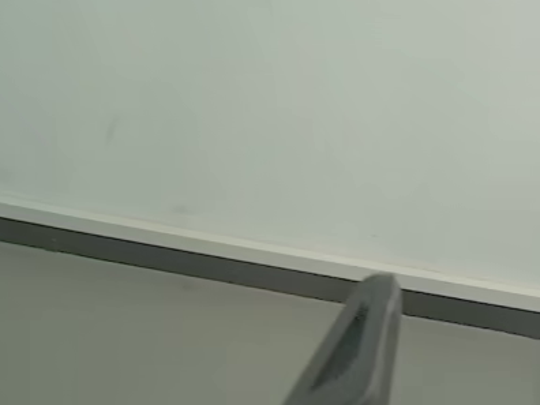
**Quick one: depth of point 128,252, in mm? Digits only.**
977

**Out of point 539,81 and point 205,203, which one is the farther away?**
point 205,203

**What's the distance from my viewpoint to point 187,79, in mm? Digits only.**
829

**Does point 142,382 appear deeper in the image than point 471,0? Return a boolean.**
True

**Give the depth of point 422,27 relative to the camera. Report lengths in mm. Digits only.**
686

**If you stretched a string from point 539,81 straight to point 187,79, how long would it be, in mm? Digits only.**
396

